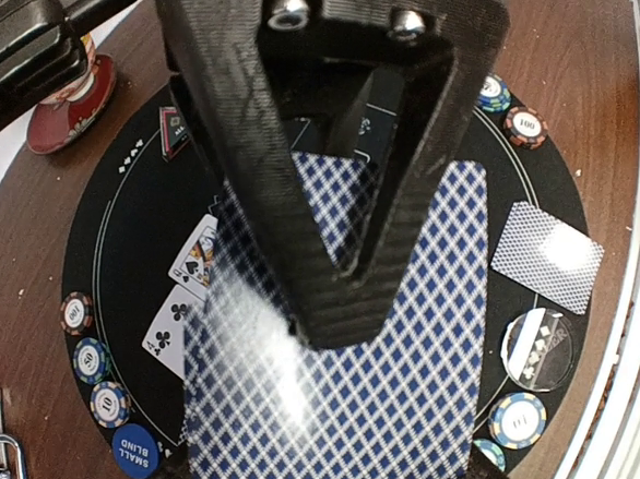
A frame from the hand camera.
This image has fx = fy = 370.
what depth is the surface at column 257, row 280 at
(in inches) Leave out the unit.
3.0
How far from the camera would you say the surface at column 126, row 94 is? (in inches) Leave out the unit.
14.9
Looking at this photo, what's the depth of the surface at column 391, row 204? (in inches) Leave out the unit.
2.7
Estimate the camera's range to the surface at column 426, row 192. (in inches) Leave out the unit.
2.7
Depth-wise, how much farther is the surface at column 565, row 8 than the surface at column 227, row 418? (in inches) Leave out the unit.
10.6
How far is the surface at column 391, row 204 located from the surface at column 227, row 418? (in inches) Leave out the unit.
2.1
